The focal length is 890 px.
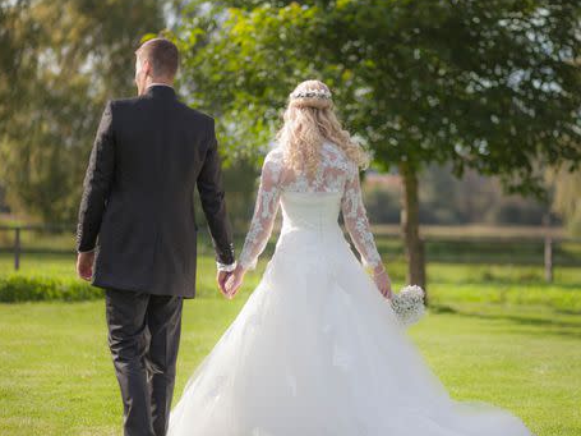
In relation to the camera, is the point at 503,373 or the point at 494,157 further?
the point at 494,157

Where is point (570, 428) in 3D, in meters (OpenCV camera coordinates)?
(1.94, 1.46, 6.12)

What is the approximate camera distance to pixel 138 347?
4.72 m

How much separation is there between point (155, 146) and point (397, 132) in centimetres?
950

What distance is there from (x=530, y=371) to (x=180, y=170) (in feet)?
17.5

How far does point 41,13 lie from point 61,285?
12.8 m

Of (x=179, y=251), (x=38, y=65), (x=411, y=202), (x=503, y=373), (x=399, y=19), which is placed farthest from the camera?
(x=38, y=65)

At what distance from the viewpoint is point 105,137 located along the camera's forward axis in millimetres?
4625

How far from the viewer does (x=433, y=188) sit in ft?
215

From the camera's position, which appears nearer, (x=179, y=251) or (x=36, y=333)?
(x=179, y=251)

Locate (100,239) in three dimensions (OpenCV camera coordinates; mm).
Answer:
(-1006, 115, 4735)

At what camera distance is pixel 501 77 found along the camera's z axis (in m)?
14.6

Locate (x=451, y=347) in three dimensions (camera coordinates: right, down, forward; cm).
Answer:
(194, 155, 1066)

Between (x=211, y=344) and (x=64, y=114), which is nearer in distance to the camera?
(x=211, y=344)

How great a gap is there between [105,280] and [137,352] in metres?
0.42

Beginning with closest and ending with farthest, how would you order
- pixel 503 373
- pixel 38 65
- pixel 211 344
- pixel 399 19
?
1. pixel 503 373
2. pixel 211 344
3. pixel 399 19
4. pixel 38 65

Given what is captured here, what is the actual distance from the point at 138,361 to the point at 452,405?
1781 millimetres

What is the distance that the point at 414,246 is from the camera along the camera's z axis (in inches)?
630

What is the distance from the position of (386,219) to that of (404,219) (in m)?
41.2

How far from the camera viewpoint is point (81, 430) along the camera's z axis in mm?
5794

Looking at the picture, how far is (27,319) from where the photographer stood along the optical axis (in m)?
12.5

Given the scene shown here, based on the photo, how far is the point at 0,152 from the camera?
26485 mm

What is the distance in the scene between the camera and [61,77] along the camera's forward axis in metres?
27.0
